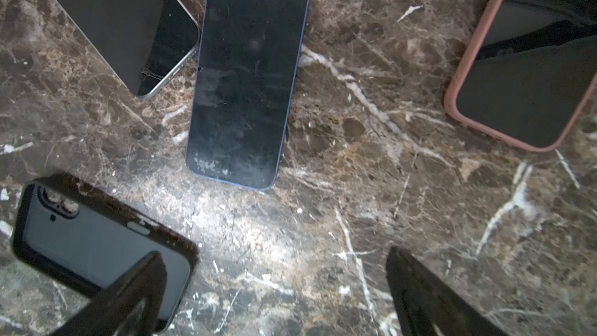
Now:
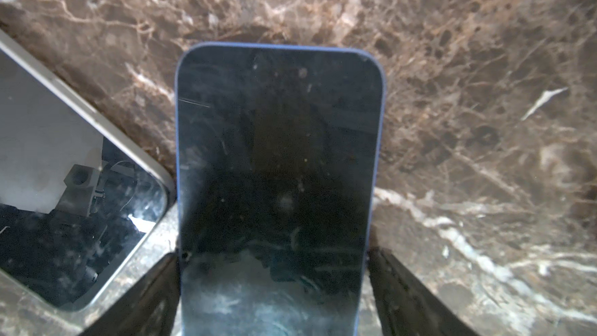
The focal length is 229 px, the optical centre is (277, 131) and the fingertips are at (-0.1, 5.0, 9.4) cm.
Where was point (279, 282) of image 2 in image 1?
[246, 92]
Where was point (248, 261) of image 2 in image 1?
[231, 77]
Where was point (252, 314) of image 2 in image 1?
[229, 110]
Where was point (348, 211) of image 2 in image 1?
[287, 53]
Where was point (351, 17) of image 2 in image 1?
out of view
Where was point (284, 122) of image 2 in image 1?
[259, 0]
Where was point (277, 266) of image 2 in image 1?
[245, 81]
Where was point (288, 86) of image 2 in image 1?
out of view
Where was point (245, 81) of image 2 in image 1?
out of view
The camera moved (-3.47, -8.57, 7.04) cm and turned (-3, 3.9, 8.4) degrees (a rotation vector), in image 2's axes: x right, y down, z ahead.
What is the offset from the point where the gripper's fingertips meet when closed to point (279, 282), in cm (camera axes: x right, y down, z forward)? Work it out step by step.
In image 1: (246, 92)
Lens distortion: small
Without the rotation = (246, 92) rotated by (3, -3.9, -8.4) degrees = (223, 85)
Shift in y = 85 − 282 = -197 px
Pixels from centre = 85 − 131 = -46 px
Depth = (focal length × move down − pixels from centre × move ahead) ÷ shift = (229 × (-8.57) − (-46) × 7.04) ÷ (-197) = (-1962.53 − (-323.84)) ÷ (-197) = -1638.69 ÷ (-197) = 8.3 cm
Right of the camera ≈ 0.1 cm
Down from the camera ≈ 5.1 cm
From the fingertips = (right, down, depth) − fingertips = (0.1, 5.1, 8.3) − (-0.1, 5.0, 9.4) = (0.2, 0.1, -1.1) cm
Between the fingers? yes
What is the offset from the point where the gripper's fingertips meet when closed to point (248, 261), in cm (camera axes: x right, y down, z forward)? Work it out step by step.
In image 1: (231, 77)
Lens distortion: small
Without the rotation = (231, 77) rotated by (3, -3.9, -8.4) degrees = (205, 72)
Shift in y = 72 − 261 = -189 px
Pixels from centre = 72 − 131 = -59 px
Depth = (focal length × move down − pixels from centre × move ahead) ÷ shift = (229 × (-8.57) − (-59) × 7.04) ÷ (-189) = (-1962.53 − (-415.36)) ÷ (-189) = -1547.17 ÷ (-189) = 8.2 cm
Right of the camera ≈ -1.0 cm
Down from the camera ≈ 4.3 cm
From the fingertips = (right, down, depth) − fingertips = (-1.0, 4.3, 8.2) − (-0.1, 5.0, 9.4) = (-0.9, -0.7, -1.2) cm
Between the fingers? maybe
